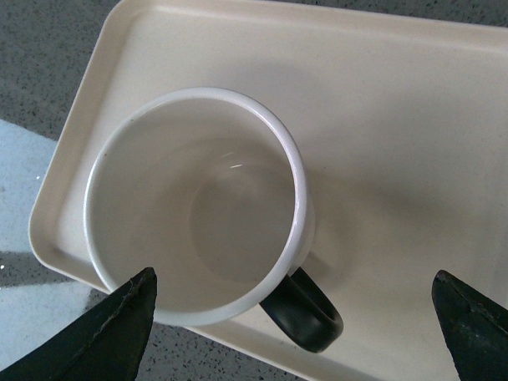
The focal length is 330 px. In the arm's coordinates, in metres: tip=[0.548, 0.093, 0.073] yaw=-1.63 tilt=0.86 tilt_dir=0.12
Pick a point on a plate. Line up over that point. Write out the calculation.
Plate: at (401, 126)
Going straight down, the gripper lands at: (302, 286)
Gap right in the picture ~ 0.056 m
Gap up in the picture ~ 0.100 m
Picture right, in the arm's axes = (cos(yaw), sin(yaw)) = (cos(-1.63), sin(-1.63)) = (-0.059, -0.998)
Picture up, in the arm's axes = (-sin(yaw), cos(yaw)) = (0.998, -0.059)
Move = gap right * picture right + gap up * picture up = 0.056 * (-0.059, -0.998) + 0.100 * (0.998, -0.059) = (0.096, -0.062) m
Goal = tip + move = (0.548, 0.093) + (0.096, -0.062) = (0.644, 0.031) m
Distance to move = sqrt(0.096**2 + (-0.062)**2) = 0.114 m
Lined up to begin with (within 0.02 m)? 0.114 >= 0.02, so no
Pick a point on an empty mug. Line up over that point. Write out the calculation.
Empty mug: at (195, 205)
Going straight down, the gripper lands at: (302, 286)
Gap right in the picture ~ -0.077 m
Gap up in the picture ~ 0.058 m
Picture right, in the arm's axes = (cos(yaw), sin(yaw)) = (cos(-1.63), sin(-1.63)) = (-0.059, -0.998)
Picture up, in the arm's axes = (-sin(yaw), cos(yaw)) = (0.998, -0.059)
Move = gap right * picture right + gap up * picture up = -0.077 * (-0.059, -0.998) + 0.058 * (0.998, -0.059) = (0.062, 0.073) m
Goal = tip + move = (0.548, 0.093) + (0.062, 0.073) = (0.610, 0.166) m
Distance to move = sqrt(0.062**2 + 0.073**2) = 0.096 m
Lined up to begin with (within 0.02 m)? 0.096 >= 0.02, so no
